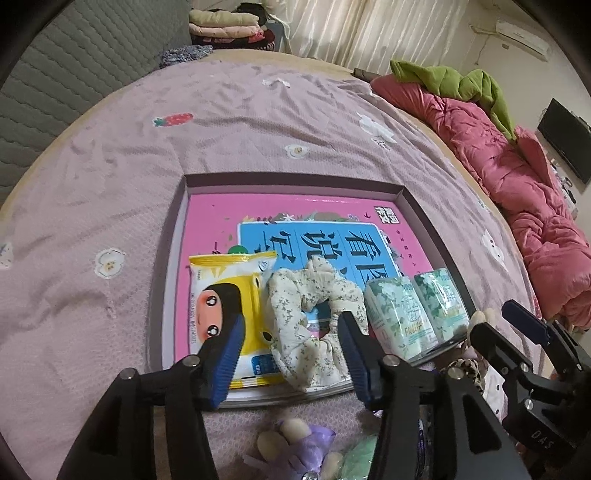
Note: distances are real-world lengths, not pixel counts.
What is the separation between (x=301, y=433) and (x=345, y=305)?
0.338 feet

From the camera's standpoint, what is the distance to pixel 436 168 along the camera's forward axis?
43.1 centimetres

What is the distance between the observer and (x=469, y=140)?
546 millimetres

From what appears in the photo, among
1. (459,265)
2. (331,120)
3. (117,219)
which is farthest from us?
(331,120)

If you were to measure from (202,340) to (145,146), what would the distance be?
0.308 m

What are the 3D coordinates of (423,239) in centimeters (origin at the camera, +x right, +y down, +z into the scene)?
(17.2, -2.4, 26.3)

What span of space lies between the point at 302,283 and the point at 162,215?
0.168 m

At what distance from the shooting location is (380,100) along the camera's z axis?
545 mm

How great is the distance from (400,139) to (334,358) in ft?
1.681

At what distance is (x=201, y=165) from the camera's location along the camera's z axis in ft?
0.886

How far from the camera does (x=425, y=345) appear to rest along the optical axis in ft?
0.524

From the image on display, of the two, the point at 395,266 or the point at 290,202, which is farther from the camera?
the point at 290,202

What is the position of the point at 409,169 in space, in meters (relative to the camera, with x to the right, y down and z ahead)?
(0.221, -0.168, 0.366)

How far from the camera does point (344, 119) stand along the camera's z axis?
0.427 m

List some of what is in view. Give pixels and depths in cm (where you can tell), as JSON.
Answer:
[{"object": "yellow wipes pack", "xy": [228, 310]}, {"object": "shallow box tray", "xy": [411, 202], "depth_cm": 28.4}, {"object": "lilac bedspread", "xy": [221, 147], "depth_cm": 29.4}, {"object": "purple plush", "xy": [297, 446], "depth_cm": 11.3}, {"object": "cream floral scrunchie", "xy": [313, 325]}]

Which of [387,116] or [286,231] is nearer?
[286,231]

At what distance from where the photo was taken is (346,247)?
0.783 ft

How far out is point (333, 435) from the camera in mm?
131
